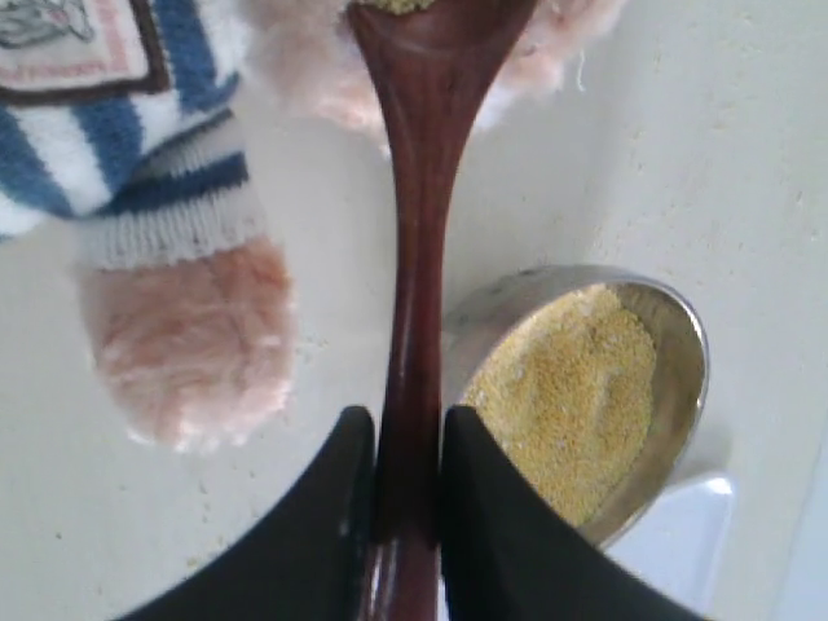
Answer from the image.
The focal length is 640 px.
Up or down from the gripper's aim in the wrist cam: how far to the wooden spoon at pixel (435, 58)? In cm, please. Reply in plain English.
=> Seen from the wrist camera, the wooden spoon at pixel (435, 58) sits off the gripper axis vertically, at 7.0 centimetres up.
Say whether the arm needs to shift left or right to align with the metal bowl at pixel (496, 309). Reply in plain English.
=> Measured against the claw, the metal bowl at pixel (496, 309) lies right.
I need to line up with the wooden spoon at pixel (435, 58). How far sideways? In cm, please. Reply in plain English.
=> The side offset from the fingertips to the wooden spoon at pixel (435, 58) works out to 0.5 centimetres right.
